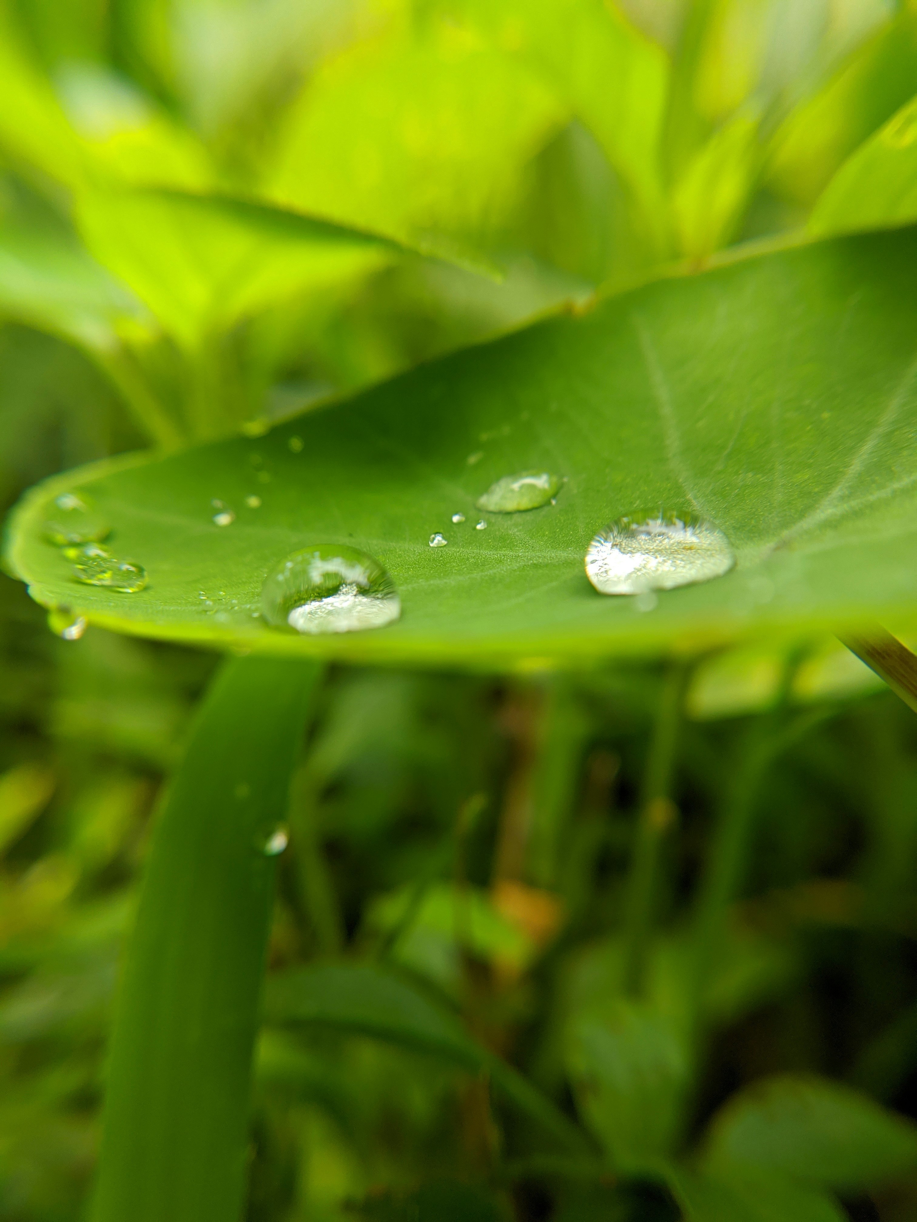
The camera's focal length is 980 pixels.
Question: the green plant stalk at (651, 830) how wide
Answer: 2 millimetres

